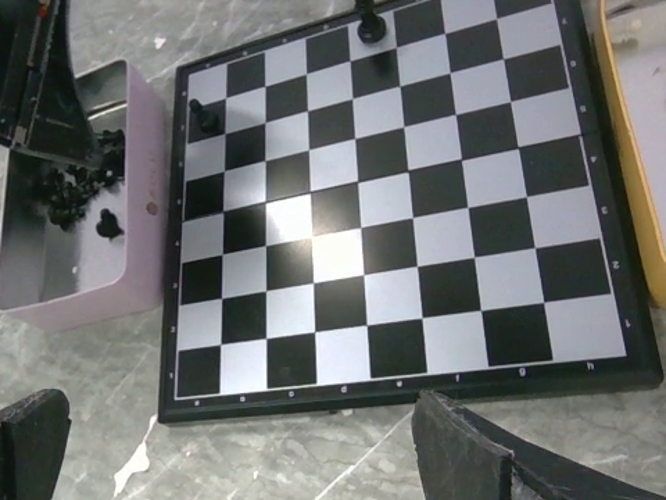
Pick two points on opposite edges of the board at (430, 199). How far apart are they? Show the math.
Real size ~ 28.0 cm
Edges: (169, 219), (616, 186)
Apparent size = sqrt((616 - 169)**2 + (219 - 186)**2) = 448 px
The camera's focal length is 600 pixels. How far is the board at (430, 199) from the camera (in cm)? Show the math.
Depth = focal length * real size / apparent size = 600 * 28.0 / 448 = 37.5 cm
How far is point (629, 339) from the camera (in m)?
0.295
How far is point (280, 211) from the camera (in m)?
0.398
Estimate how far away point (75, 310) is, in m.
0.428
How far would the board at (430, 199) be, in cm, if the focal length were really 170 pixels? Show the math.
Depth = focal length * real size / apparent size = 170 * 28.0 / 448 = 10.6 cm
